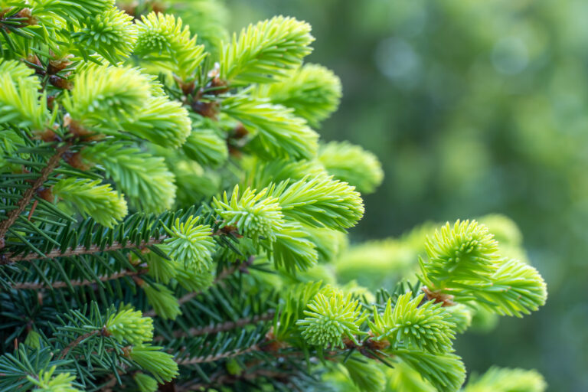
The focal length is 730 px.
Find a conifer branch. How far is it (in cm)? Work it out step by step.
Location: (78, 282)
Opposite edges: (12, 288), (147, 271)
Span in pixels = √((147 − 12)² + (288 − 271)²) = 136 px
Actual span ≈ 4.6 cm
Distance from the camera = focal length × actual span ÷ span in pixels = 730 × 4.6 ÷ 136 = 24.7 cm
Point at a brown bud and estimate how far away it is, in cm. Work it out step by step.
Location: (439, 297)
Opposite edges: (421, 289), (455, 304)
Span in pixels = √((455 − 421)² + (304 − 289)²) = 37 px
Actual span ≈ 1.2 cm
Distance from the camera = focal length × actual span ÷ span in pixels = 730 × 1.2 ÷ 37 = 23.7 cm
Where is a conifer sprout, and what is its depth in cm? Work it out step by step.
Location: (273, 127)
Opposite edges: (225, 99), (315, 153)
Span in pixels = √((315 − 225)² + (153 − 99)²) = 105 px
Actual span ≈ 3.8 cm
Distance from the camera = focal length × actual span ÷ span in pixels = 730 × 3.8 ÷ 105 = 26.4 cm
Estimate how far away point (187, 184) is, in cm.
28.9
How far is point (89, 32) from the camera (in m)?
0.215
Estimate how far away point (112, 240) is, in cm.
23.2
